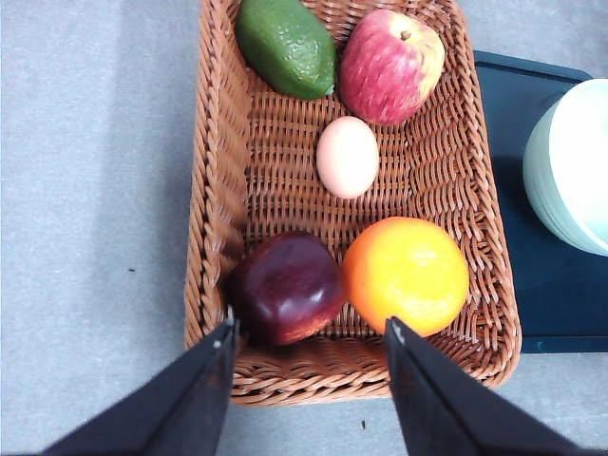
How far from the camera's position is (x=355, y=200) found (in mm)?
326

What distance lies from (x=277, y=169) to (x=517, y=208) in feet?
0.692

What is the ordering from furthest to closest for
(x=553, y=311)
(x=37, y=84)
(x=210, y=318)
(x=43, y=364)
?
(x=553, y=311), (x=37, y=84), (x=43, y=364), (x=210, y=318)

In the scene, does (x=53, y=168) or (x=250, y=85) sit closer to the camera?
(x=53, y=168)

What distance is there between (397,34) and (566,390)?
0.969 ft

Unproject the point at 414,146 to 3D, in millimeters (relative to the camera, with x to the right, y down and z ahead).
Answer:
(78, -64, 343)

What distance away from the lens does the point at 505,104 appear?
405 millimetres

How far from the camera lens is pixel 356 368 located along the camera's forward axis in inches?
9.34

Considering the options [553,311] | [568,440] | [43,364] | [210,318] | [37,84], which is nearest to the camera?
[568,440]

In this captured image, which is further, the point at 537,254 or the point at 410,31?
the point at 537,254

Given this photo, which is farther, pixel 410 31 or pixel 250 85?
pixel 250 85

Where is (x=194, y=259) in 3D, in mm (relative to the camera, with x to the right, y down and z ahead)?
(-64, 17, 227)

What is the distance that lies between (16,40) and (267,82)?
17.7 cm

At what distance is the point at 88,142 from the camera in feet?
0.971

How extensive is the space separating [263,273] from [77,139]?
170 millimetres

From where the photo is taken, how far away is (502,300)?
0.891ft

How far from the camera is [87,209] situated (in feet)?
0.927

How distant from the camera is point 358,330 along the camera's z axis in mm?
297

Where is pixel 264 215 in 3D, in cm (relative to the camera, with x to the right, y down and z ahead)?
(-3.6, -0.9, 30.3)

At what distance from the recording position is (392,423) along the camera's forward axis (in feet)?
0.963

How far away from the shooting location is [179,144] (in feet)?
1.022

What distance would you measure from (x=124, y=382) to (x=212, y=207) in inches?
4.74

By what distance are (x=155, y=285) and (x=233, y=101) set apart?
0.432 ft
